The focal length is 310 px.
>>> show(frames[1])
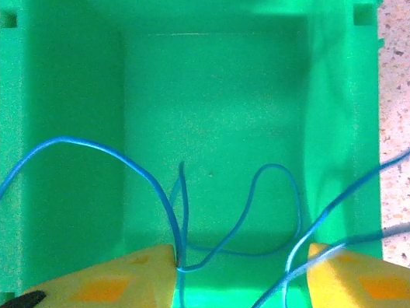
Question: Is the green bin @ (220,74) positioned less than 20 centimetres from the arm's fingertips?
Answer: yes

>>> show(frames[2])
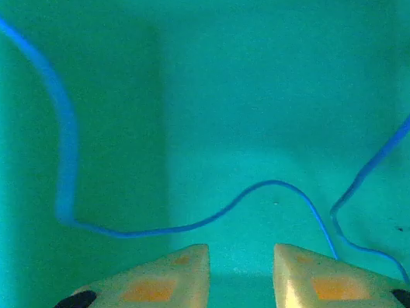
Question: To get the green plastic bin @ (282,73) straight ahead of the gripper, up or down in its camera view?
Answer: up

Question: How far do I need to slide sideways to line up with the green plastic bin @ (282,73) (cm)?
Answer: 1.7 centimetres to the right

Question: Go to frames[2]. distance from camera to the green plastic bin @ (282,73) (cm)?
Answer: 12.4 centimetres

